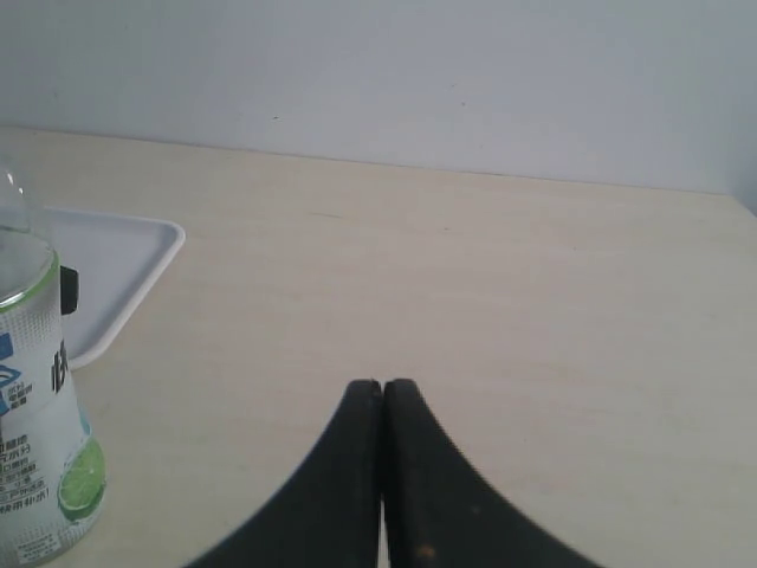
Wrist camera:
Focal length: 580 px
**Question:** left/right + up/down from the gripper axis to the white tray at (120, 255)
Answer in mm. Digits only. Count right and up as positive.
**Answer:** [-205, -87]

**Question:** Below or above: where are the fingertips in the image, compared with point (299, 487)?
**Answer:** above

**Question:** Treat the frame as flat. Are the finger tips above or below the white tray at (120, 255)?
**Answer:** below

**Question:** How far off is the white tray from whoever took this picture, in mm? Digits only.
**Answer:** 474

